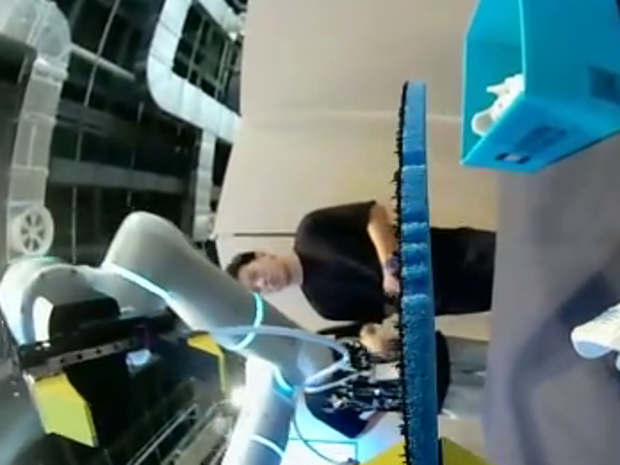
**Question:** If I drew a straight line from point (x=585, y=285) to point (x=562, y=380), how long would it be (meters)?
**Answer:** It's about 0.15 m.

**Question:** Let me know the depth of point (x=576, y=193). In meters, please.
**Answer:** 0.44 m.

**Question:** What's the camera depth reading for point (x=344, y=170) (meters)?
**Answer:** I'd estimate 1.80 m.

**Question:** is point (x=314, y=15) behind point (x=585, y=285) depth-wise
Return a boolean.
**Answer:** true

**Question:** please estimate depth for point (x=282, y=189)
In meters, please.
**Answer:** Depth: 1.84 m.

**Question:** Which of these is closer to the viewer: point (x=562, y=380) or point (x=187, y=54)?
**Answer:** Going with point (x=562, y=380).

